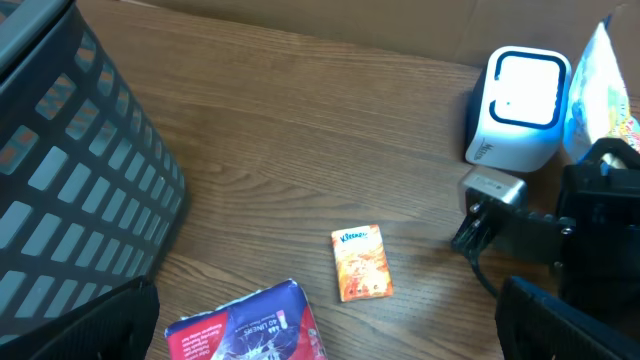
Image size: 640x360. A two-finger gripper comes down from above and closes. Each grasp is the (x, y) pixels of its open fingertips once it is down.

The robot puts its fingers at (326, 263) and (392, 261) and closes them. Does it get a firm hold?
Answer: Yes

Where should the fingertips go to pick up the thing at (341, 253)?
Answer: [[327, 270], [392, 260]]

